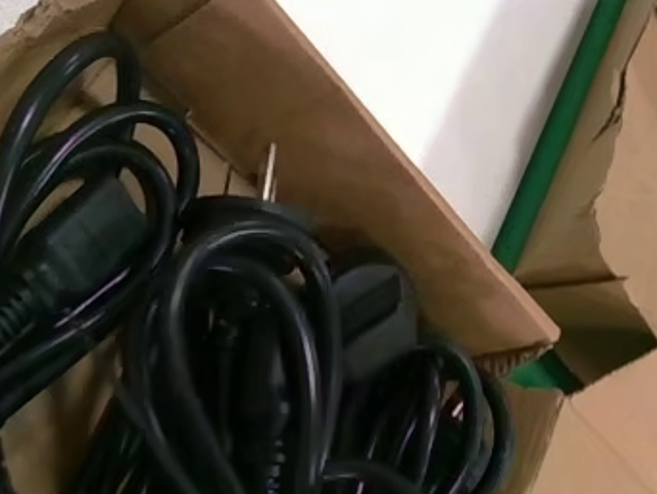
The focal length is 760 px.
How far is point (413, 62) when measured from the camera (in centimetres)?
33.2

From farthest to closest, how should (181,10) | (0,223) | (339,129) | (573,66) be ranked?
1. (573,66)
2. (339,129)
3. (181,10)
4. (0,223)

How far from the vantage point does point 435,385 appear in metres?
0.245

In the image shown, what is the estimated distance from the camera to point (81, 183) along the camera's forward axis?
0.208 meters

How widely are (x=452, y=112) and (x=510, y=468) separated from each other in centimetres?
16.3

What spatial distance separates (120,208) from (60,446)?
70mm

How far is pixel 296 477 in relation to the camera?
0.166 metres

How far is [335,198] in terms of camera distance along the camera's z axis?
25.1 cm

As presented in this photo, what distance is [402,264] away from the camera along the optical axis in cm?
26.2

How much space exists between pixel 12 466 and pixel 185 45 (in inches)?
5.03

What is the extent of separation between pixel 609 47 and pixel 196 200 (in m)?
0.261

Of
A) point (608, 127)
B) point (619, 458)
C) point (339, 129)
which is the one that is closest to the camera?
point (339, 129)

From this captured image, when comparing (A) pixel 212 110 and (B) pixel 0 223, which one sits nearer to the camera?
(B) pixel 0 223

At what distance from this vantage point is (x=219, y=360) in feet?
0.600

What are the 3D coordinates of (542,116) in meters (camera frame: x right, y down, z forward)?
(0.108, -0.066, 0.389)

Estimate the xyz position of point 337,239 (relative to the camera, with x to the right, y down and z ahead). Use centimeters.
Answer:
(0.3, -0.3, 26.5)

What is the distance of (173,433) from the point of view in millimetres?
160

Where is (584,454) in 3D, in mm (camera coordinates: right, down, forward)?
(95, 78, 288)

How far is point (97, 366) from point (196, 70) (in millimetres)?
93

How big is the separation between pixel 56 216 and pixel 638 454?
0.783 ft

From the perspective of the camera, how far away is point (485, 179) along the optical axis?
35.2 centimetres

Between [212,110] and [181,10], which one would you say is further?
[212,110]

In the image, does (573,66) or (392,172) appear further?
(573,66)
